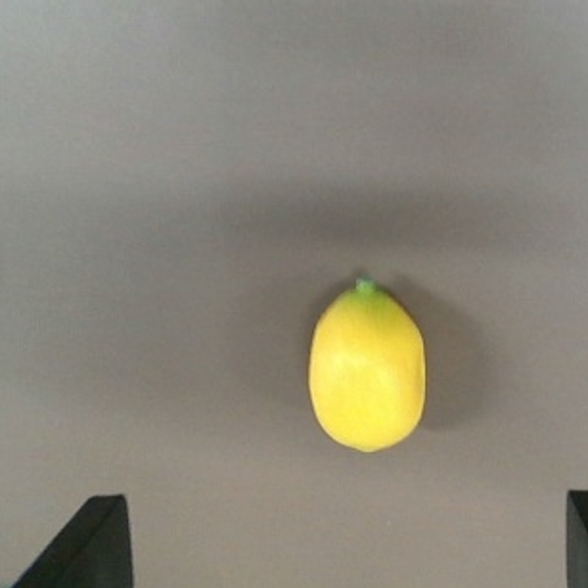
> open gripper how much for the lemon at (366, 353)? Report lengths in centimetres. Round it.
6 cm
